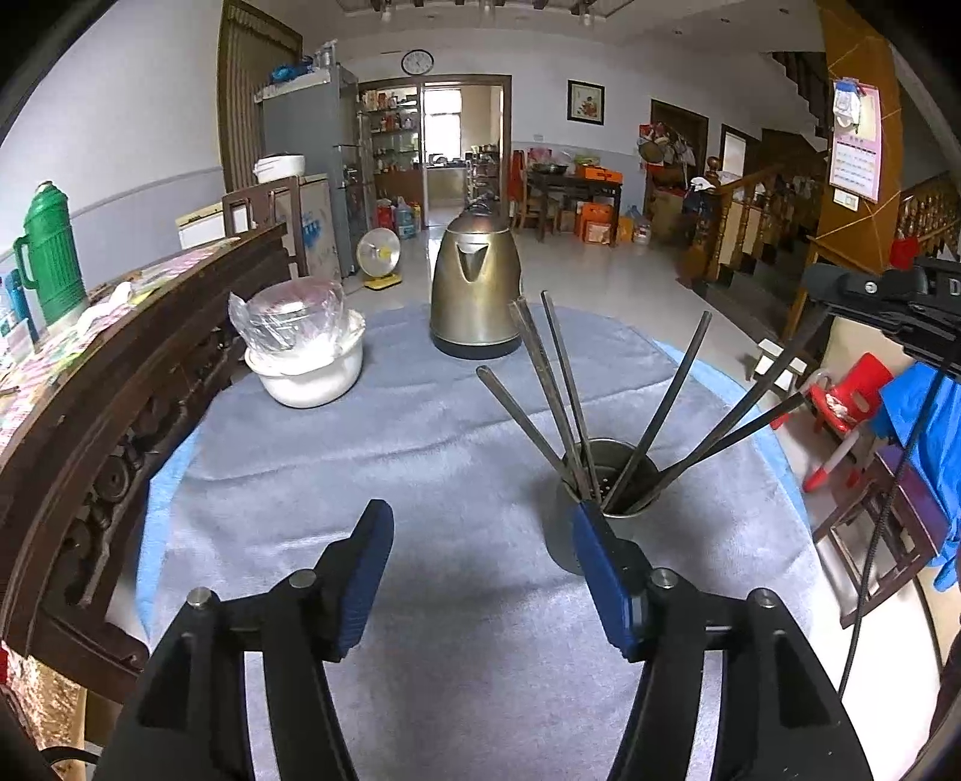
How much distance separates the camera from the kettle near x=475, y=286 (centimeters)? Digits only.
51.0

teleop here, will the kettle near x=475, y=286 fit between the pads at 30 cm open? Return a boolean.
true

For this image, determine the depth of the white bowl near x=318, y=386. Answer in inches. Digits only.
18.0

